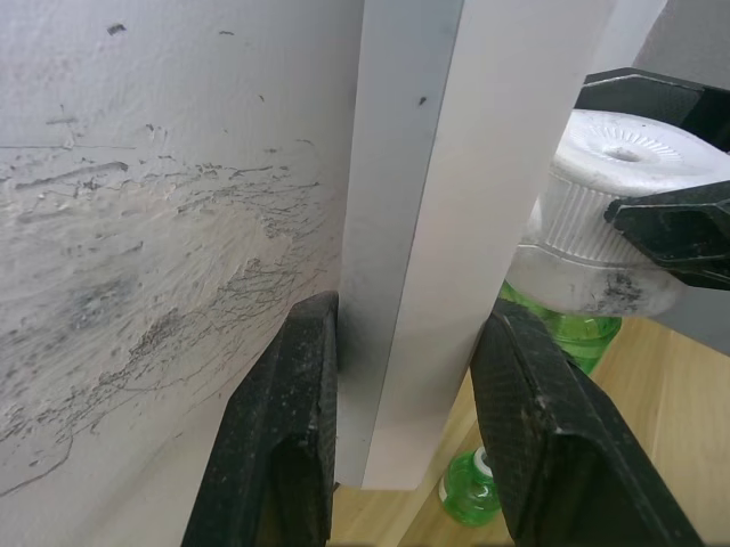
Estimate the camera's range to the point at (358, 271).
The point at (358, 271) has a depth from the camera of 7.7 cm.
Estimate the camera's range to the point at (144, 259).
The point at (144, 259) has a depth from the camera of 10.8 cm.
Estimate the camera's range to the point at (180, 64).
The point at (180, 64) has a depth from the camera of 9.2 cm.
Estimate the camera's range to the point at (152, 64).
The point at (152, 64) has a depth from the camera of 8.7 cm.
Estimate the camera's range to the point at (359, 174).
The point at (359, 174) has a depth from the camera of 6.8 cm.
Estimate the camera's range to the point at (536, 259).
The point at (536, 259) has a depth from the camera of 11.6 cm.
